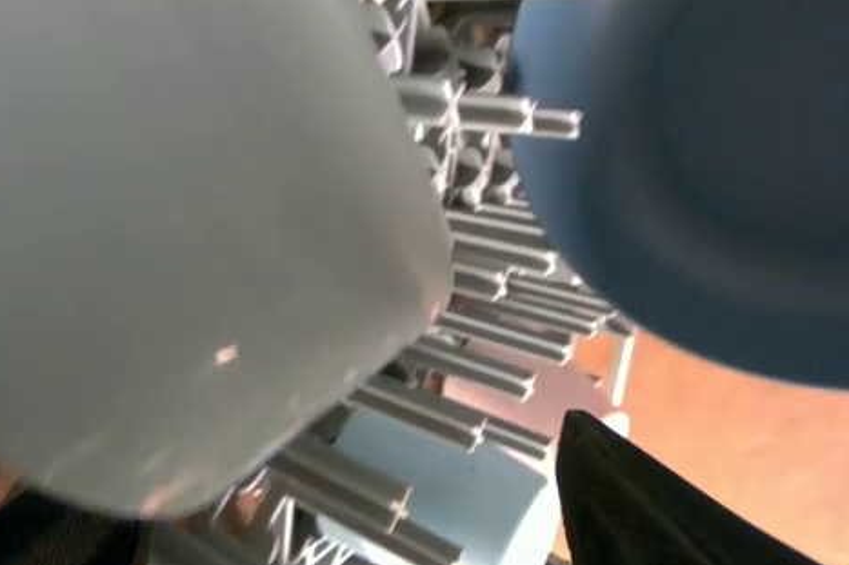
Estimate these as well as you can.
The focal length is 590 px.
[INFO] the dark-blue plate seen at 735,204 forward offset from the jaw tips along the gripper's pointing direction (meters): 0.148
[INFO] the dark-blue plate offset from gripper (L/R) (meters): right by 0.151
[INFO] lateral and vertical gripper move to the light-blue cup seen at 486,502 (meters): right by 0.052, then down by 0.116
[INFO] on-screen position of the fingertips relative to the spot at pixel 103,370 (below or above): below
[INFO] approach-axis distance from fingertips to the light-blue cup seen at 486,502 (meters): 0.097
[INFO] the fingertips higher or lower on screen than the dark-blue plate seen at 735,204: lower
